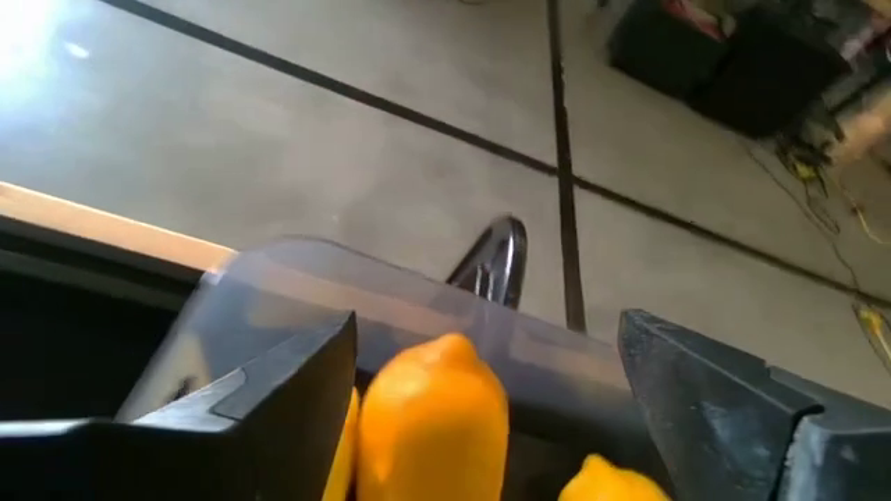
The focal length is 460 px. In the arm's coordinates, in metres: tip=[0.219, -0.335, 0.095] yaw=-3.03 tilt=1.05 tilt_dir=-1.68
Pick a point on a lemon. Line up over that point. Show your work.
Lemon: at (435, 409)
Going straight down, the gripper lands at: (453, 375)
Error right in the picture ≈ -0.005 m
Error up in the picture ≈ -0.010 m
Picture right, in the arm's axes = (cos(yaw), sin(yaw)) = (cos(-3.03), sin(-3.03)) = (-0.994, -0.111)
Picture up, in the arm's axes = (-sin(yaw), cos(yaw)) = (0.111, -0.994)
Move = error right · picture right + error up · picture up = -0.005 · (-0.994, -0.111) + (-0.010) · (0.111, -0.994) = (0.004, 0.010) m
Target = tip + move = (0.219, -0.335) + (0.004, 0.010) = (0.223, -0.325) m
Distance to move = √(0.004² + 0.010²) = 0.011 m
Lined up already (within 0.02 m)? 0.011 < 0.02, so yes
